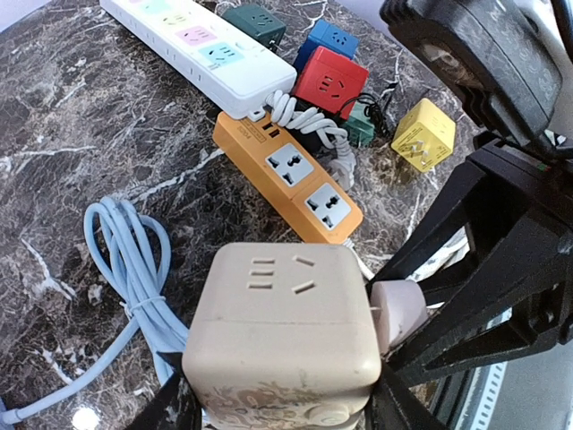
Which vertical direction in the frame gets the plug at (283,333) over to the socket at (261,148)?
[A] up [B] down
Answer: A
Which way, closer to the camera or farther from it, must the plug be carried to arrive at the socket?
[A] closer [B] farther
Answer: B
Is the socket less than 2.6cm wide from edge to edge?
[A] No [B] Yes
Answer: A
